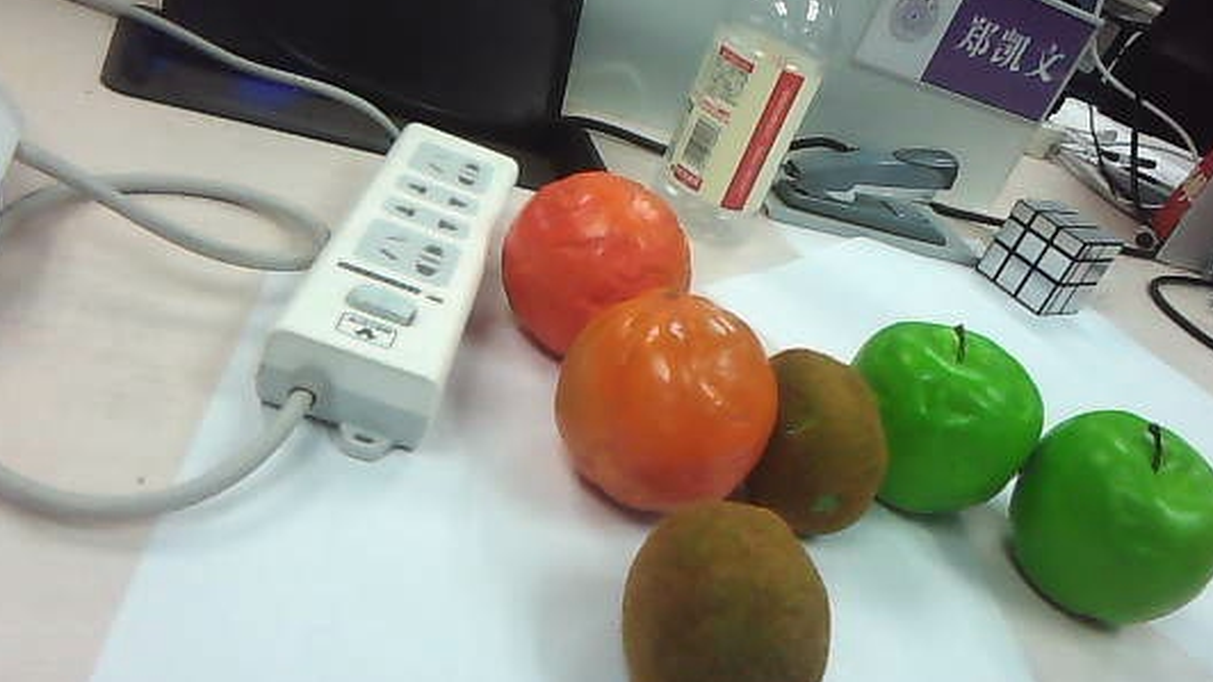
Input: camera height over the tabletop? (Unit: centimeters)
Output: 22.9
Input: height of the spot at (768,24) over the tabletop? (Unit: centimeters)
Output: 11.9
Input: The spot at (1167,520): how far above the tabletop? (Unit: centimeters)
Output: 6.0
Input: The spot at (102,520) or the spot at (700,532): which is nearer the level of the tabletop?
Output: spot at (102,520)
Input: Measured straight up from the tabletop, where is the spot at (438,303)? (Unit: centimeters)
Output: 3.4
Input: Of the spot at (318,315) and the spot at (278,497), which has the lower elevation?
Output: spot at (278,497)
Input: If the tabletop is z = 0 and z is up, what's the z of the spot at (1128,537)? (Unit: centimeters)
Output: 4.9
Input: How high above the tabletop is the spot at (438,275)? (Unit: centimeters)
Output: 3.4
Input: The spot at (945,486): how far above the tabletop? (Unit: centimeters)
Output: 2.8
